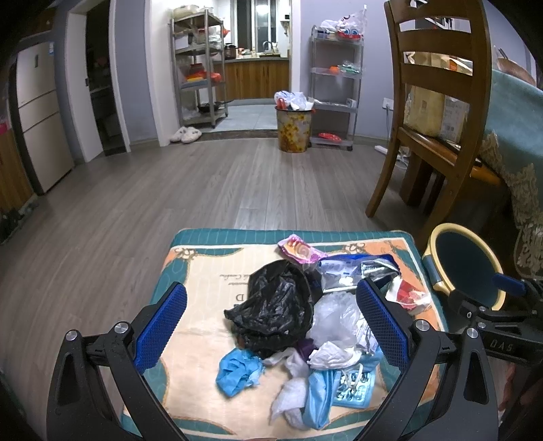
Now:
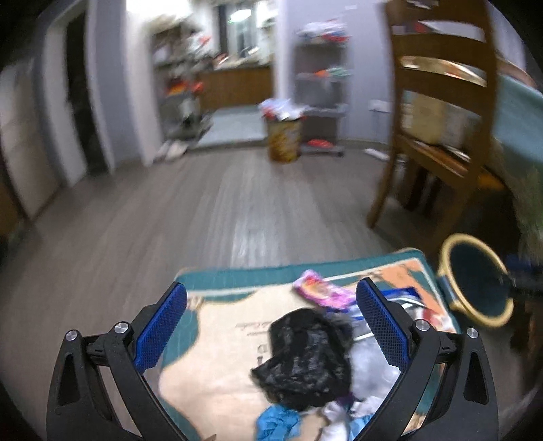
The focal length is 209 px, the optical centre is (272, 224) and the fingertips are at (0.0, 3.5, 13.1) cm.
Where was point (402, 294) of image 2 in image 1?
[375, 258]
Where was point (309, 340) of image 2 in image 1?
[279, 286]
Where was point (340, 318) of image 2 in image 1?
[309, 267]
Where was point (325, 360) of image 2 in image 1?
[291, 305]
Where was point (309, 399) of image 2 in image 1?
[271, 342]
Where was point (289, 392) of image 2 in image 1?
[254, 333]
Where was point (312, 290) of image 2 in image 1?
[294, 251]
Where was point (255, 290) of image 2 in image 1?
[242, 248]
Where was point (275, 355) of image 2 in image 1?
[248, 299]
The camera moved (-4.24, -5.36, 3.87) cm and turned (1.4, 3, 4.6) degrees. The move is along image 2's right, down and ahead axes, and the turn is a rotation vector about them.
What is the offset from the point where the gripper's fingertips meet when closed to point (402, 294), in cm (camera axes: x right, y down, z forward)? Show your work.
Same point in image 1: (375, 258)
Lens distortion: too large to triangulate
Estimated depth ≈ 24.0 cm
Right of the camera ≈ 18.2 cm
Down from the camera ≈ 9.9 cm
From the fingertips = (right, down, depth) - fingertips = (18.2, 9.9, 24.0) - (0.0, 3.5, 13.1) = (18.2, 6.4, 10.9) cm
Would closing now pinch that exact spot? no
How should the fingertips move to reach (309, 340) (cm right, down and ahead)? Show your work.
Same point in image 1: (279, 286)
Lens distortion: too large to triangulate
Estimated depth ≈ 22.4 cm
Right of the camera ≈ 4.5 cm
Down from the camera ≈ 14.1 cm
From the fingertips = (right, down, depth) - fingertips = (4.5, 14.1, 22.4) - (0.0, 3.5, 13.1) = (4.5, 10.6, 9.3) cm
Would closing now pinch that exact spot? no
